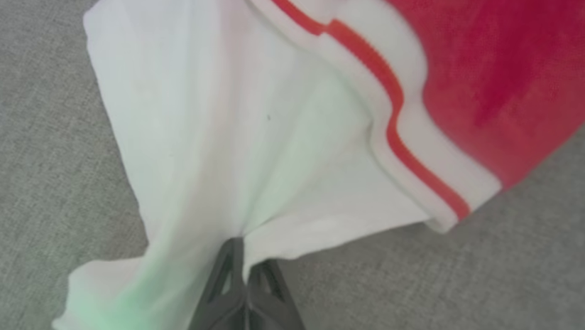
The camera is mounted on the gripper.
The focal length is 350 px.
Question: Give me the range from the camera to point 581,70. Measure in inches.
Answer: 4 in

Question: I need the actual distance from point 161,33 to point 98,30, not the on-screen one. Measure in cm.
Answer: 3 cm

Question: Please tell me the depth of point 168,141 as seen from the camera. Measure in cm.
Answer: 11 cm

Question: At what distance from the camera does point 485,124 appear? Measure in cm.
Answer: 10 cm

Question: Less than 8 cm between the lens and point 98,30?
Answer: no

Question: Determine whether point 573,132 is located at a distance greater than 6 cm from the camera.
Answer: yes

